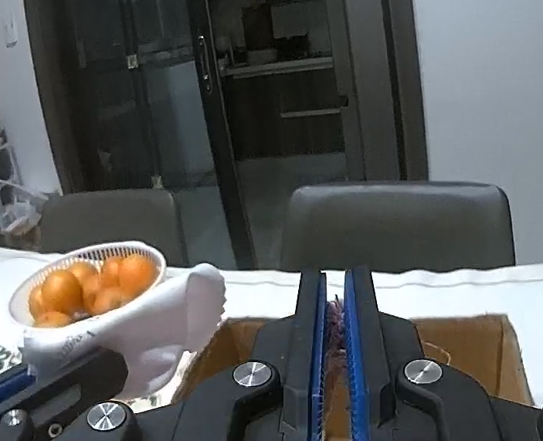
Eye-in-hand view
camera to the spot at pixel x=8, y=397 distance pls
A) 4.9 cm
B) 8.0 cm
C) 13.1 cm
C
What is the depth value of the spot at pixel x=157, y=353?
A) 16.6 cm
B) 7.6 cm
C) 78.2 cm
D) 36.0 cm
A
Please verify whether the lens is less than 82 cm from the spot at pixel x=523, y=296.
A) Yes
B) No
A
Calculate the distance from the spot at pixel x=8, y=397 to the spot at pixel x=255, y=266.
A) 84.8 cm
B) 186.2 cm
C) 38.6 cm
B
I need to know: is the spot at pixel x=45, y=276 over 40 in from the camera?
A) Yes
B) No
B
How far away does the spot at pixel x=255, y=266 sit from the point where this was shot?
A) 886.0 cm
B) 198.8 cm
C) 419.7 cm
B
